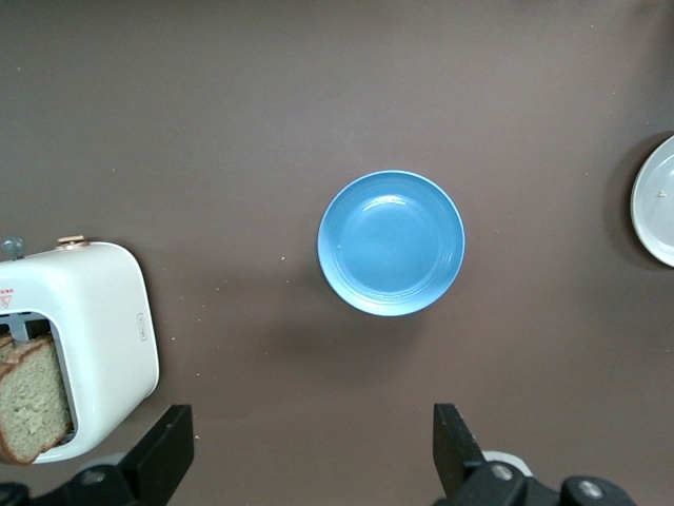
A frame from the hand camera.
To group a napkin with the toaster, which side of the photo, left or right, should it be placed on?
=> left
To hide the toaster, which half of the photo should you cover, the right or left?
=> left
